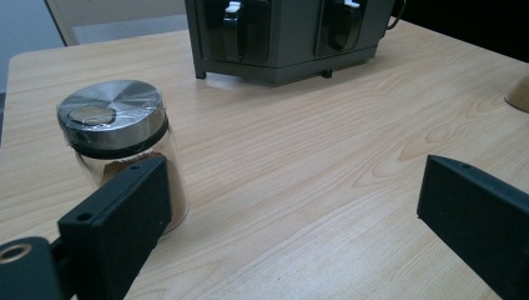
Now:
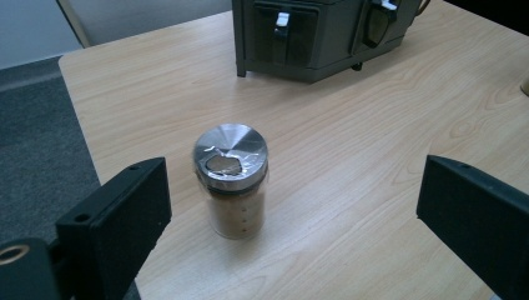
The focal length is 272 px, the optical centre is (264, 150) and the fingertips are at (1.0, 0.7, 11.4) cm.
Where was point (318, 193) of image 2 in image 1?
[259, 192]
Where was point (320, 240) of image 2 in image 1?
[250, 247]
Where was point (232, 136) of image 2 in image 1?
[116, 88]
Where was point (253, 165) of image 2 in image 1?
[132, 117]
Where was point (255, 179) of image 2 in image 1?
[136, 137]
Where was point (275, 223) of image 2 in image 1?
[196, 224]
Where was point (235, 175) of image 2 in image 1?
[101, 126]
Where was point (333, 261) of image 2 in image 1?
[263, 274]
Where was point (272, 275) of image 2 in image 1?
[177, 288]
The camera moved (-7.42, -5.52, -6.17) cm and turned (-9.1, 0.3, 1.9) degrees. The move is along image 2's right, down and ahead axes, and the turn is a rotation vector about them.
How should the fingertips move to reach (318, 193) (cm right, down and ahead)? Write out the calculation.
Same point in image 1: (259, 192)
Lens distortion: small
Corrected for the turn = (259, 192) rotated by (9.1, -0.3, -1.9) degrees = (258, 149)
Parallax in x = 258 - 318 = -60 px
Pixels from centre = 258 - 264 = -6 px
Depth = (focal length * move right - pixels from centre * move ahead) / parallax = (272 * (-7.42) - (-6) * (-6.17)) / (-60) = (-2018.24 - 37.02) / (-60) = -2055.26 / (-60) = 34.3 cm
Right of the camera = (x - centre x) * depth / focal length = (318 - 264) * 34.3 / 272 = 6.8 cm
Down from the camera = (y - centre y) * depth / focal length = (193 - 150) * 34.3 / 272 = 5.4 cm
Offset = (right, down, depth) - fingertips = (6.8, 5.4, 34.3) - (1.0, 0.7, 11.4) = (5.8, 4.7, 22.9) cm
Is that point where the fingertips would close? no
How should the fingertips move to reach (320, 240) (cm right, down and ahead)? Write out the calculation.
Same point in image 1: (250, 247)
Lens distortion: small
Corrected for the turn = (250, 247) rotated by (9.1, -0.3, -1.9) degrees = (252, 201)
Parallax in x = 252 - 320 = -68 px
Pixels from centre = 252 - 264 = -12 px
Depth = (focal length * move right - pixels from centre * move ahead) / parallax = (272 * (-7.42) - (-12) * (-6.17)) / (-68) = (-2018.24 - 74.04) / (-68) = -2092.28 / (-68) = 30.8 cm
Right of the camera = (x - centre x) * depth / focal length = (320 - 264) * 30.8 / 272 = 6.3 cm
Down from the camera = (y - centre y) * depth / focal length = (240 - 150) * 30.8 / 272 = 10.2 cm
Offset = (right, down, depth) - fingertips = (6.3, 10.2, 30.8) - (1.0, 0.7, 11.4) = (5.3, 9.5, 19.4) cm
Is that point where the fingertips would close? no
